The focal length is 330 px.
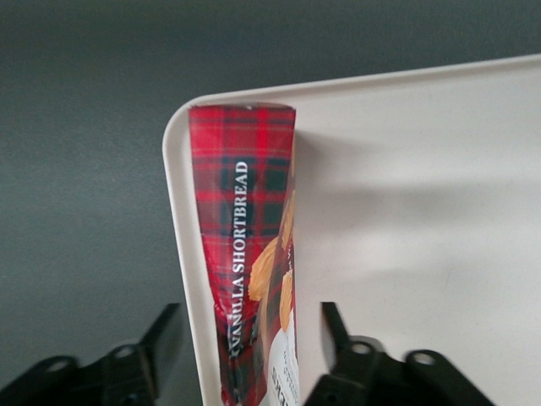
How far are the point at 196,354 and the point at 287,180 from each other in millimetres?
168

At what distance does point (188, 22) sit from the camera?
214mm

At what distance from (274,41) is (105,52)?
4.43 inches

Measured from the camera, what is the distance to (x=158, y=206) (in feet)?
0.749

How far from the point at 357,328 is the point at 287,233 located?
0.410 feet

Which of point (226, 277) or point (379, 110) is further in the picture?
point (379, 110)

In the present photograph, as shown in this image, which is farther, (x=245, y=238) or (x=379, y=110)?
(x=379, y=110)

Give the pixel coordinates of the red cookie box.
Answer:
(249, 271)

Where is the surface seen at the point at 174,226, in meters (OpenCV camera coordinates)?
(-0.068, 0.013, 0.226)

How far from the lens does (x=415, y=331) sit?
0.777 feet

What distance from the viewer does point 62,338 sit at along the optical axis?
0.240 meters

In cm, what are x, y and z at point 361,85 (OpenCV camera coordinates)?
(5.9, -8.1, 21.7)

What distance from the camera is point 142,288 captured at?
0.235 metres

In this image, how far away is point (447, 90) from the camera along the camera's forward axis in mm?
218

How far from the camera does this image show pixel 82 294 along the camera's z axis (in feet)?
0.773

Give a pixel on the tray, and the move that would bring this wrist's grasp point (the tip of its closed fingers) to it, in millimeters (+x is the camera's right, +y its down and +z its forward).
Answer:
(423, 211), offset (116, -49, 64)

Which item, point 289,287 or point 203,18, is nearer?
point 289,287

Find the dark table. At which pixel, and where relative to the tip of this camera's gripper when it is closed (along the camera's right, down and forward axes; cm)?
(84, 168), offset (-11.8, -7.9, 6.2)

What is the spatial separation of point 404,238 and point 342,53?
13.2cm

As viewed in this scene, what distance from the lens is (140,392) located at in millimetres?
84
